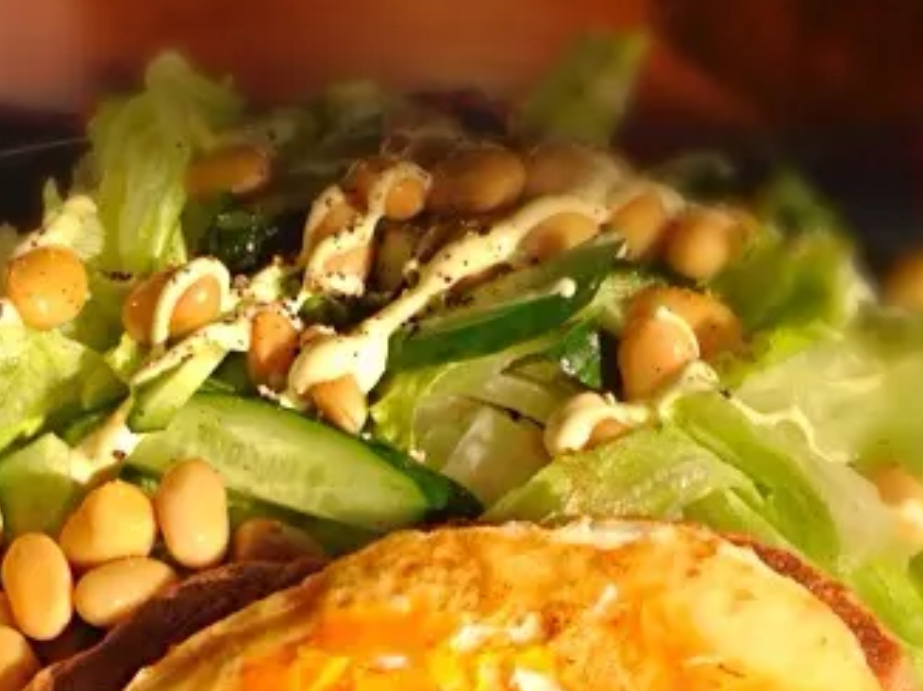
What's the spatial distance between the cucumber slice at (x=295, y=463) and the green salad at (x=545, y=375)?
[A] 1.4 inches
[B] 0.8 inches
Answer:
[A] 1.4 inches
